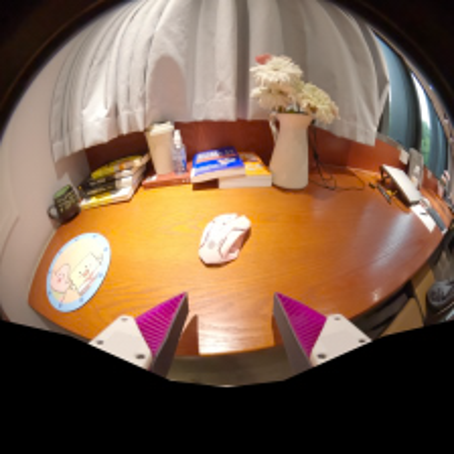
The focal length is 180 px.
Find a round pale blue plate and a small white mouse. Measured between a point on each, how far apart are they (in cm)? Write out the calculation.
Round pale blue plate: at (94, 252), depth ~ 29.7 cm
Small white mouse: at (223, 238), depth ~ 28.1 cm
Gap in the image plane ~ 28.3 cm
Depth gap = 29.7 - 28.1 = 1.6 cm
Total distance = sqrt(gap in the image plane**2 + depth gap**2) = sqrt(28.3**2 + 1.6**2) = 28.3 cm
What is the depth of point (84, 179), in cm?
52.2
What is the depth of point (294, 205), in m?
0.414
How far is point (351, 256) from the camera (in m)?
0.282
